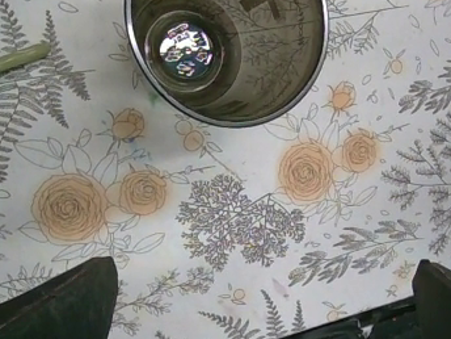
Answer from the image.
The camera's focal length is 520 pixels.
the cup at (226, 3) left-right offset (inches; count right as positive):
-1.0
